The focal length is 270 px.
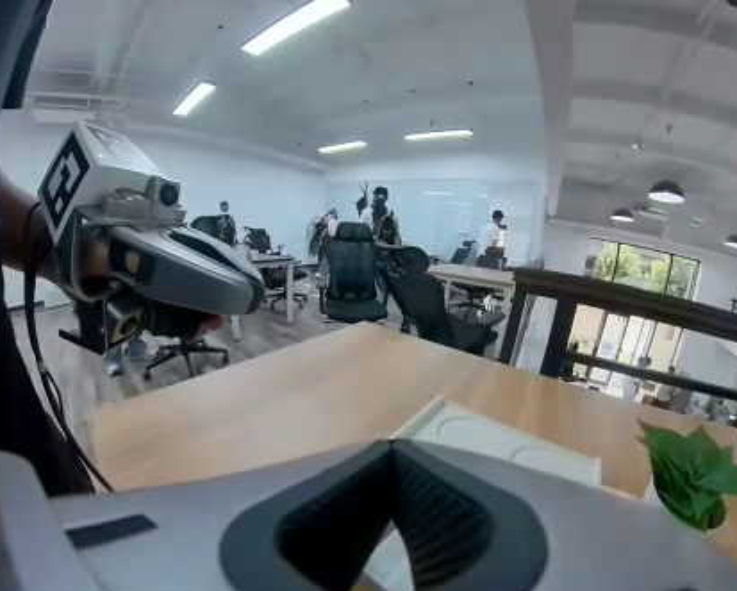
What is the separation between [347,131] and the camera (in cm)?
576.0

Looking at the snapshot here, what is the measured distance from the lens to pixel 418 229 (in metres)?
5.337

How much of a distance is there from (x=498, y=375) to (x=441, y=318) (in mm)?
811

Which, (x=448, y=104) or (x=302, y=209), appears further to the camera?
(x=302, y=209)

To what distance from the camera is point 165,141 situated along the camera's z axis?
3.972m

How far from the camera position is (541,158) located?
4.113 meters

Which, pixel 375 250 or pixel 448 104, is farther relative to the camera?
pixel 448 104

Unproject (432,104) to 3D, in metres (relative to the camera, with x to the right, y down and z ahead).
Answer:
(1.157, -3.631, 4.407)

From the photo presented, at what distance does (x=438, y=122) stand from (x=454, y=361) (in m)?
5.460

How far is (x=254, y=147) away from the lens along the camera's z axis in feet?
16.983

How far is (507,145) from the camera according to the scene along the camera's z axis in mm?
4369

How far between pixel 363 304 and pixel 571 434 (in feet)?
6.976

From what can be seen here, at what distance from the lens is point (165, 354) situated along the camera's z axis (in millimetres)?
1941

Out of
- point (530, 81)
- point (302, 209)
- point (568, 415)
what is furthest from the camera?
point (302, 209)

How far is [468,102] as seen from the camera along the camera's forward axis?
4.143 meters

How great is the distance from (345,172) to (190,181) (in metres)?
3.340

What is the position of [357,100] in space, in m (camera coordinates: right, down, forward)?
(-0.256, -3.724, 4.544)

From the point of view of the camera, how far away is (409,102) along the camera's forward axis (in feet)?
14.541

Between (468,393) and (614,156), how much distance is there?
20.553 ft

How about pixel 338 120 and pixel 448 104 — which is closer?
pixel 448 104

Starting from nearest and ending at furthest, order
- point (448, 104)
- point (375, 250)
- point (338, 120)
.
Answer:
1. point (375, 250)
2. point (448, 104)
3. point (338, 120)

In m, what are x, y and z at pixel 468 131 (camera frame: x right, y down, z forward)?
(1.609, -2.737, 3.887)

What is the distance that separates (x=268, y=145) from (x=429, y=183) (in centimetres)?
356.9
